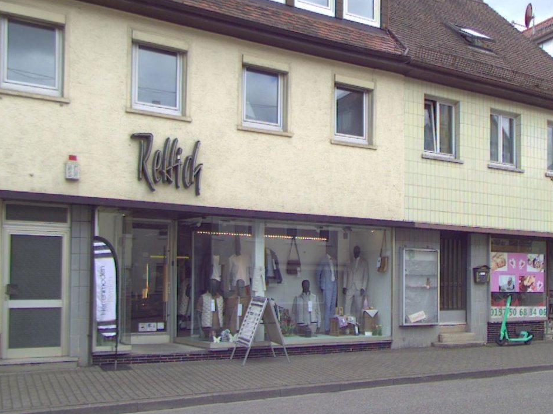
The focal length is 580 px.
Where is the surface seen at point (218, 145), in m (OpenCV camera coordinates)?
(-1.03, -1.05, 10.61)

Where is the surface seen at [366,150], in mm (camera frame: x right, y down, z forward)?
(1873, -1125, 12088)

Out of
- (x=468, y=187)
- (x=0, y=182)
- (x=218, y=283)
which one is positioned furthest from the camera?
(x=468, y=187)

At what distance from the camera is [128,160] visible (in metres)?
9.87

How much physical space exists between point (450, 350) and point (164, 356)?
540cm

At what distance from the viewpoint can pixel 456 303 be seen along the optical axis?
13.1 metres

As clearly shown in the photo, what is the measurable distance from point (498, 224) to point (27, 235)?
31.9ft

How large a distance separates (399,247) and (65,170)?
6.70 meters

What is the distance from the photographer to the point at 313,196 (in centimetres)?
1144

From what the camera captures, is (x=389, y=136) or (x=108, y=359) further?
(x=389, y=136)

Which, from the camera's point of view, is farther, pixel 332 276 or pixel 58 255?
pixel 332 276

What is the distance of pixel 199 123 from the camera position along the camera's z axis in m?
10.5

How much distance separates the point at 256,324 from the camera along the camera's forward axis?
1066cm

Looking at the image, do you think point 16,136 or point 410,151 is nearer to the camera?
point 16,136

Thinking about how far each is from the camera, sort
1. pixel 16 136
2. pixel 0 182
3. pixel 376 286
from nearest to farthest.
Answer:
pixel 0 182, pixel 16 136, pixel 376 286

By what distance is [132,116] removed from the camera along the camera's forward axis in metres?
10.0

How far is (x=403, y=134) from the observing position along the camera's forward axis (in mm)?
12548

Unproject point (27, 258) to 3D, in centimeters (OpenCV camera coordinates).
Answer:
(-389, 79, 919)

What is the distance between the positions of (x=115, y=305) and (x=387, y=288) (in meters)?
5.45

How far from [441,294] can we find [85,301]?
25.3 ft

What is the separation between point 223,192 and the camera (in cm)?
1062

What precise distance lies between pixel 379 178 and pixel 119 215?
17.5 ft

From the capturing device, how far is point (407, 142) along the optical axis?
12.5 meters
